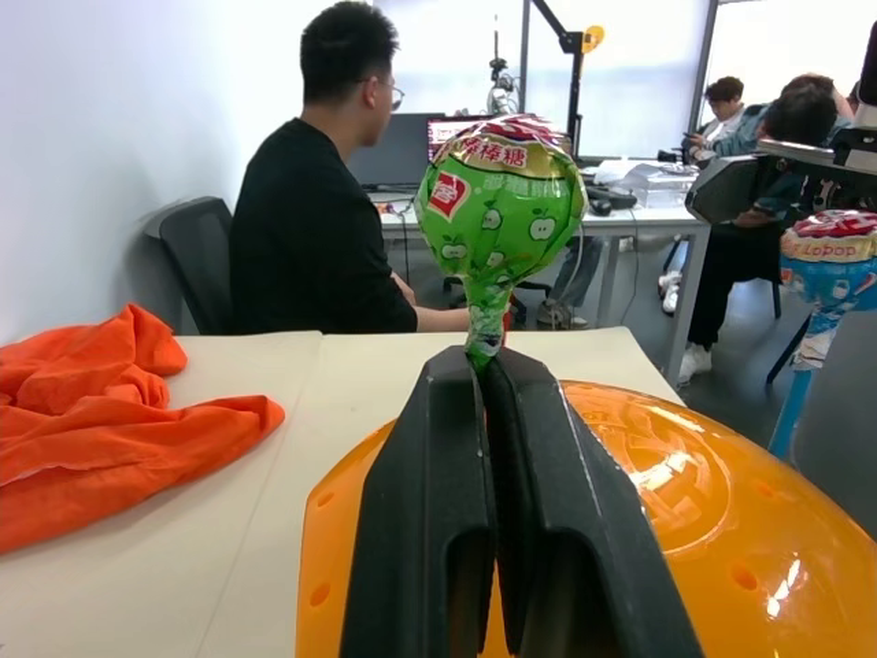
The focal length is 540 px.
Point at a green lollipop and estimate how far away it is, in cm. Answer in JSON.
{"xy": [499, 204], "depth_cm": 9.1}
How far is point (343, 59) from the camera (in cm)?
90.6
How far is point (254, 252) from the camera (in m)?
0.921
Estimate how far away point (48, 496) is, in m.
0.403
